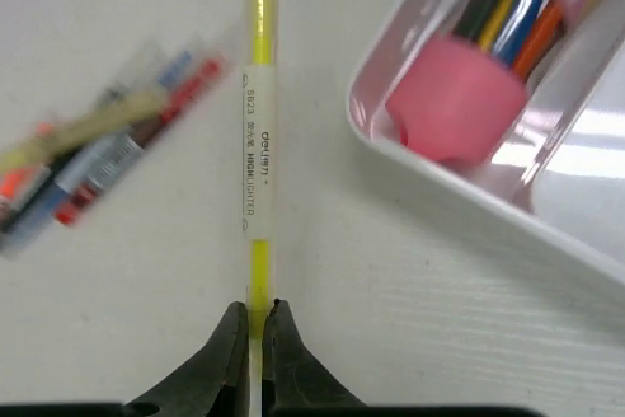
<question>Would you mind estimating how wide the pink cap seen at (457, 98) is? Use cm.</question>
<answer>3.9 centimeters</answer>
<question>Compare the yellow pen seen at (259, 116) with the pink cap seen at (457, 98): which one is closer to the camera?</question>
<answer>the yellow pen</answer>
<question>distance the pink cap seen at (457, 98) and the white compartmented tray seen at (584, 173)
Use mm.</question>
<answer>62 millimeters</answer>
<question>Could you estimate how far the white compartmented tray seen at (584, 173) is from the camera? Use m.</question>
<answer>0.185 meters</answer>
